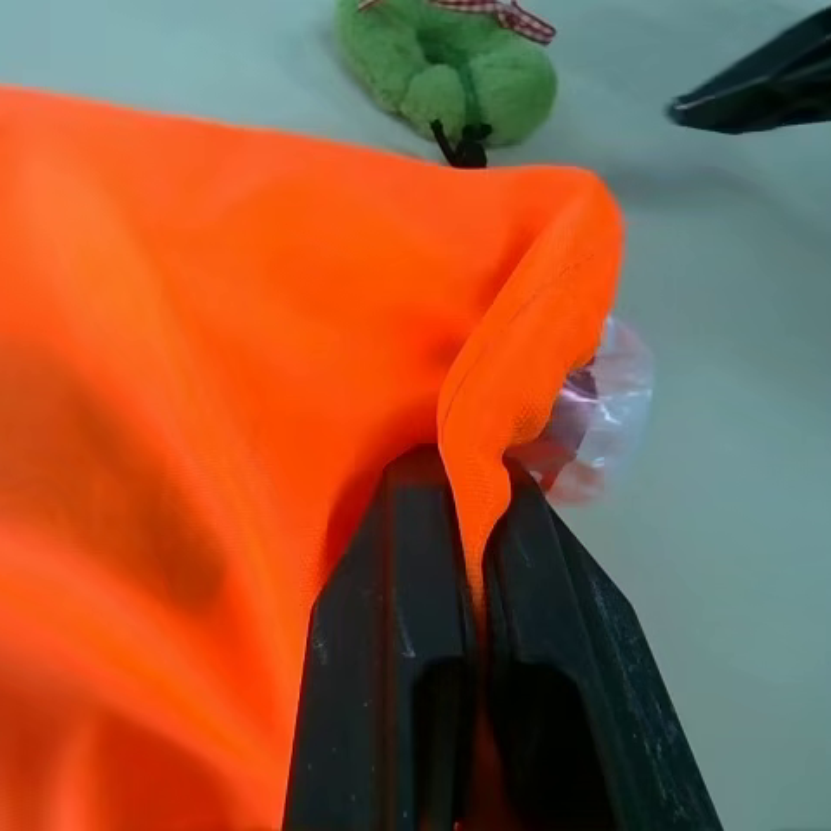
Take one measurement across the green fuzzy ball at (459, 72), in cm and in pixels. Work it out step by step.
True size ≈ 7.1 cm
Endpoints: (346, 60), (556, 83)
Size in pixels = sqrt((556 - 346)^2 + (83 - 60)^2) = 211 px
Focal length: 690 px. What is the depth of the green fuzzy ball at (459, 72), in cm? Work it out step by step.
Distance from the camera = focal length * true size / size in pixels = 690 * 7.1 / 211 = 23.2 cm
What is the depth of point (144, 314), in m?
0.111
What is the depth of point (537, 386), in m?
0.085
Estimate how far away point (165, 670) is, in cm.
9.2
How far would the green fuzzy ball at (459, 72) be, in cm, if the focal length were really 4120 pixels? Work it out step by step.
Distance from the camera = focal length * true size / size in pixels = 4120 * 7.1 / 211 = 138.6 cm
